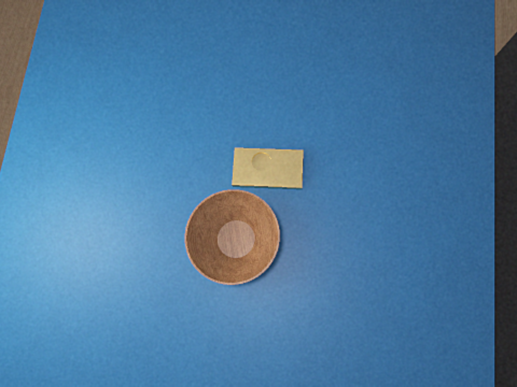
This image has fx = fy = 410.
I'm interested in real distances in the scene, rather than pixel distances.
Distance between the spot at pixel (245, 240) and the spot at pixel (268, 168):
12.7 centimeters
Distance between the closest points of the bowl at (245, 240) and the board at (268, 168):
3.3 centimeters
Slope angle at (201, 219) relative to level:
50°
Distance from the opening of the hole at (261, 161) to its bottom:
0.7 centimeters
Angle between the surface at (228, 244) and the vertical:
90°
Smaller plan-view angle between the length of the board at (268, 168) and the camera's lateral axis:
3°
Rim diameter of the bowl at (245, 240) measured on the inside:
14.2 centimeters
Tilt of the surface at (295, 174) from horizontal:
0°
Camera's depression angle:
77°
